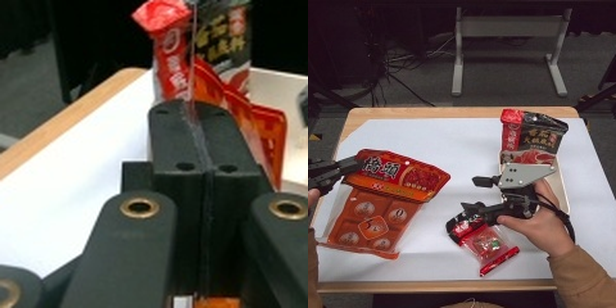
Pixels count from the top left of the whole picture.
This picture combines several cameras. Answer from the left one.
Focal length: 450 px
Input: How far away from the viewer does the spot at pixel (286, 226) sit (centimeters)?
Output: 6.9
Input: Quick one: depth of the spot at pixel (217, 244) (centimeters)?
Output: 8.5
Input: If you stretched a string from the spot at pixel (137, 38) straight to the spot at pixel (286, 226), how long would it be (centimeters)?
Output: 152.0
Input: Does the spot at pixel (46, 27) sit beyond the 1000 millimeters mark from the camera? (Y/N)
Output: Y
